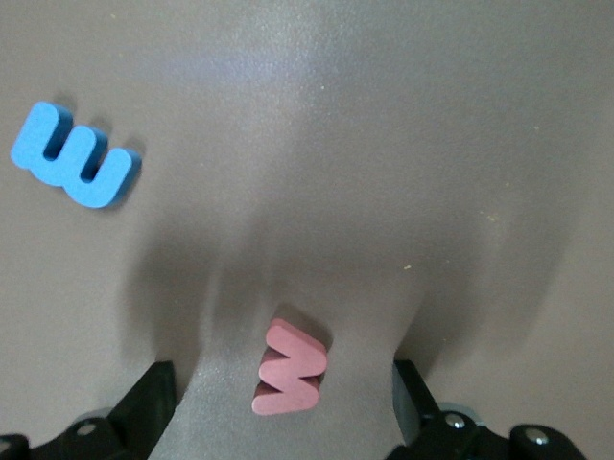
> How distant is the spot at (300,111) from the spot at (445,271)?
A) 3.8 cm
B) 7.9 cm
B)
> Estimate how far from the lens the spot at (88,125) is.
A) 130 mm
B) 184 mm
A)
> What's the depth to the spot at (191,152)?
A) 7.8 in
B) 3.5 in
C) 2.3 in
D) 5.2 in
D)
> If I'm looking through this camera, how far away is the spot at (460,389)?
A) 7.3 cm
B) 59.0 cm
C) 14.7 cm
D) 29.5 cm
C)
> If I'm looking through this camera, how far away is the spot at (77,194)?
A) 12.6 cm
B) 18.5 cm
A)
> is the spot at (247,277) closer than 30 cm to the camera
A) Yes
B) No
A)
